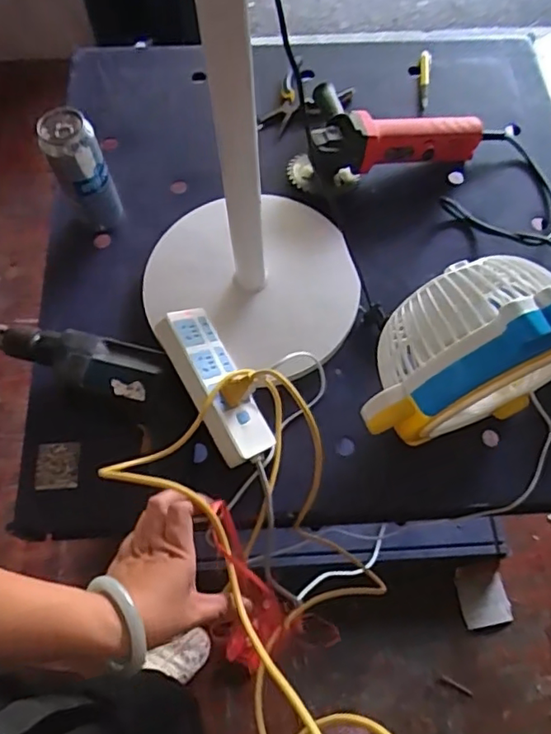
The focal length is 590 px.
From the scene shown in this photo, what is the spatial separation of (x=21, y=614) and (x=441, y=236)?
2.192 ft

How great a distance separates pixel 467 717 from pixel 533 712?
0.419 ft

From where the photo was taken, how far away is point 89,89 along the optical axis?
0.93 m

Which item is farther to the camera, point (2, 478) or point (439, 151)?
point (2, 478)

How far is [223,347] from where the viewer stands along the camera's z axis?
693mm

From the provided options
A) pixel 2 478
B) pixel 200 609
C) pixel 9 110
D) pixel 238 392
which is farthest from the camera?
pixel 9 110

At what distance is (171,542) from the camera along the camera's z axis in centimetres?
49.6

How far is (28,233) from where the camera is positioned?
1486mm

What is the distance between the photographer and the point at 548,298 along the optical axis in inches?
18.83

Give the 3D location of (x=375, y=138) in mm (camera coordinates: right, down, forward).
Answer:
(133, -302, 777)

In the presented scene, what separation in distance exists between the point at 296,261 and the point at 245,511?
31.8 cm

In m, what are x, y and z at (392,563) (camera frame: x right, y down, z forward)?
(0.236, 0.397, 1.187)

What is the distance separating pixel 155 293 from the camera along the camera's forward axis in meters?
0.74

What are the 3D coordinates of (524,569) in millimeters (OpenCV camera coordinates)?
(521, 424, 1231)

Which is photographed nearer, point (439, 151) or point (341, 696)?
point (439, 151)

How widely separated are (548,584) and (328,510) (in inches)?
30.80

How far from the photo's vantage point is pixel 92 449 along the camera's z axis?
2.244 feet

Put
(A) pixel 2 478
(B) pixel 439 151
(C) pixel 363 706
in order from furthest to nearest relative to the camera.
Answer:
(A) pixel 2 478 > (C) pixel 363 706 > (B) pixel 439 151

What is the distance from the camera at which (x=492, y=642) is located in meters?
1.17

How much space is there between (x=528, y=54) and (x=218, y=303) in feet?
2.26

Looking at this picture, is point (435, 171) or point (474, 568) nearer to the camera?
point (435, 171)

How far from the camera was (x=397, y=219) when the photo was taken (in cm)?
82.0

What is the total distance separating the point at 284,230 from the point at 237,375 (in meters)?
0.23
